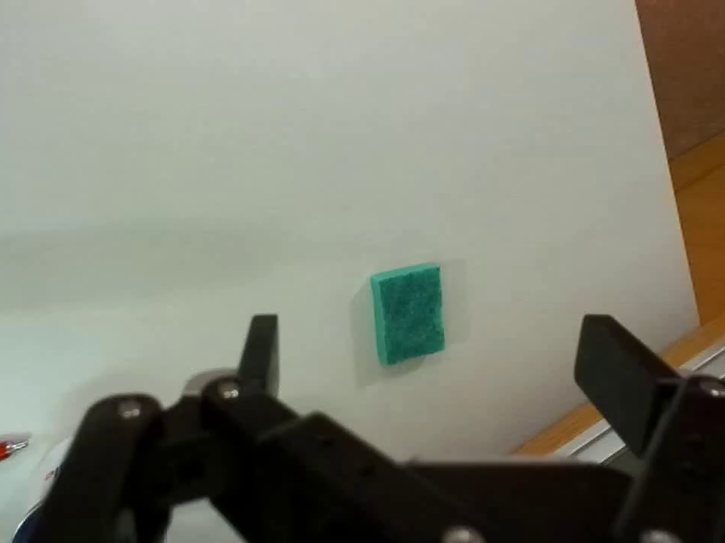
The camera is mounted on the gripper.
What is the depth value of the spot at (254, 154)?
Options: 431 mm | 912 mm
431 mm
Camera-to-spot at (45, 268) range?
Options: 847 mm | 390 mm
390 mm
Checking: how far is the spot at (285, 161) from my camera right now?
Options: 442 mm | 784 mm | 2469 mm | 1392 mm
442 mm
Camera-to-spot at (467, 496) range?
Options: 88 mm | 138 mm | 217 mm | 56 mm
88 mm
